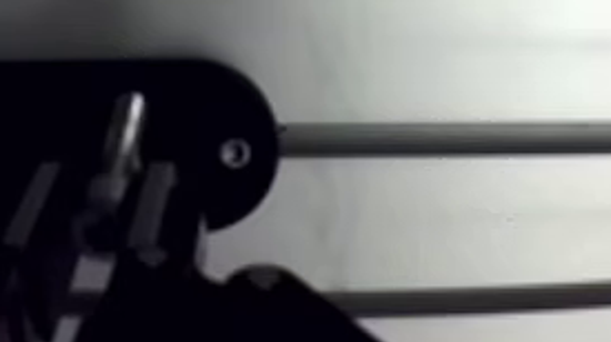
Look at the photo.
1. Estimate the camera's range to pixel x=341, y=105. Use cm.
around 22.3 cm
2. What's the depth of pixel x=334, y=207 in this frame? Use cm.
around 23.4 cm
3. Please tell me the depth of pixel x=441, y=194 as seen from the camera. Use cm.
around 23.4 cm
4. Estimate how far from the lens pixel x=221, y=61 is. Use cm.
around 21.8 cm
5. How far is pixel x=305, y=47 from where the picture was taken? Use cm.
around 21.8 cm
